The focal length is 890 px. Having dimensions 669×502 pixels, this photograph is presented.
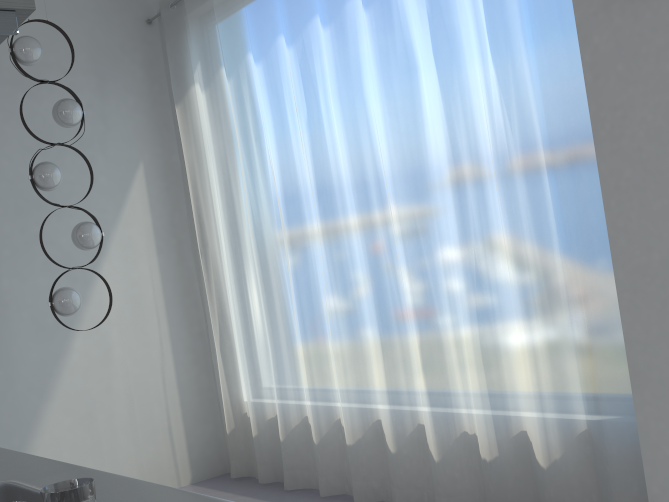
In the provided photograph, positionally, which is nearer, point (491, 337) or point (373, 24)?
point (491, 337)

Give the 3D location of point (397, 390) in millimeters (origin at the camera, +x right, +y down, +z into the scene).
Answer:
(310, 687, 4353)

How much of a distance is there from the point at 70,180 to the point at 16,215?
410 millimetres

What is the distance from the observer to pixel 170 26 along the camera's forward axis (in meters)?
5.69

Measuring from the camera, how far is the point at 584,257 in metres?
3.37

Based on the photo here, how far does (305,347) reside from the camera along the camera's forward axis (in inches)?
192

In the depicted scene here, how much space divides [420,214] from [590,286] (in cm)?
98

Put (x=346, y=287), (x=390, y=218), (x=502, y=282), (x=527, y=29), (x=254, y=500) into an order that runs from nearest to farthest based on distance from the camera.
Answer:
(x=527, y=29) → (x=502, y=282) → (x=390, y=218) → (x=346, y=287) → (x=254, y=500)

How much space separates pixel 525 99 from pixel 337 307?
1575 millimetres

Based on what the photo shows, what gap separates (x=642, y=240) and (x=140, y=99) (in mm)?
3743

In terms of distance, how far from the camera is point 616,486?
335 cm

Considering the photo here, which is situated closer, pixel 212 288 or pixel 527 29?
pixel 527 29

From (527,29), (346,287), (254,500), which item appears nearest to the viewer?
(527,29)

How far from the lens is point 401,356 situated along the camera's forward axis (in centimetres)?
434

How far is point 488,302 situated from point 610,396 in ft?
2.30

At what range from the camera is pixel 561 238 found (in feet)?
11.5

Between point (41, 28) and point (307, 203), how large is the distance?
6.97 feet

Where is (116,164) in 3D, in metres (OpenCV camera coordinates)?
(-1.40, -0.56, 5.71)

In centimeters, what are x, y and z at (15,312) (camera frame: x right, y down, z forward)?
(-189, 36, 522)

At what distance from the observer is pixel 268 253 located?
513cm

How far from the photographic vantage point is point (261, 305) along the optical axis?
5.31 meters

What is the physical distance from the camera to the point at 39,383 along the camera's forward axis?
17.2 feet
